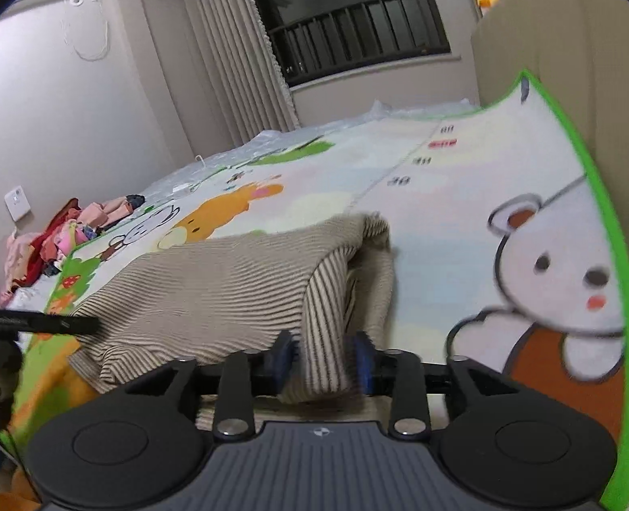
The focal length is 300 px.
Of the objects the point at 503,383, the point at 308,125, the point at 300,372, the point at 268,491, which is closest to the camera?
the point at 268,491

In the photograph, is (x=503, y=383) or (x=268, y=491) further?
(x=503, y=383)

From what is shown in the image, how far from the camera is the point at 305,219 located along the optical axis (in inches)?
14.81

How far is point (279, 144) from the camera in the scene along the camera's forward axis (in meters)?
1.07

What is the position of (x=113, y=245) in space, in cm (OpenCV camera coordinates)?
(-52.9, -3.2, 66.6)

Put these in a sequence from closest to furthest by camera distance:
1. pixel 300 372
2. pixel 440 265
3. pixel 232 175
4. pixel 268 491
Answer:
pixel 268 491
pixel 300 372
pixel 440 265
pixel 232 175

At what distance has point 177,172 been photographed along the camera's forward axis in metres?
1.65

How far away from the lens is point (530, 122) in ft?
1.04

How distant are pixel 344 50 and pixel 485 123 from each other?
1.91 m

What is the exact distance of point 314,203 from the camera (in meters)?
0.41

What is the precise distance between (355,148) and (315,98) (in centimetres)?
176.4

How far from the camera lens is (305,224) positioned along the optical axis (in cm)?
36.3

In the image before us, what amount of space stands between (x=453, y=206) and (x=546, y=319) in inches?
7.17

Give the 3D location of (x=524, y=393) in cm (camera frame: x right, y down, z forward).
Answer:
(5.3, 3.4, 5.6)

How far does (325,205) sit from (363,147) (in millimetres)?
279

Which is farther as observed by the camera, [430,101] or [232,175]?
[430,101]

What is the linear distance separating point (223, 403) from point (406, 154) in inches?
20.49

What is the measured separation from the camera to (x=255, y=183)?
614 mm

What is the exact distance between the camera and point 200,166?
4.628 feet

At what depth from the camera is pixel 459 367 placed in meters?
0.08

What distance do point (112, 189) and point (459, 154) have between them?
6.338ft

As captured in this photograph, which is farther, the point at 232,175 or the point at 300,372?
the point at 232,175

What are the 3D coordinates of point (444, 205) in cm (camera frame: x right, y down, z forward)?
(14.0, -5.6, 30.2)
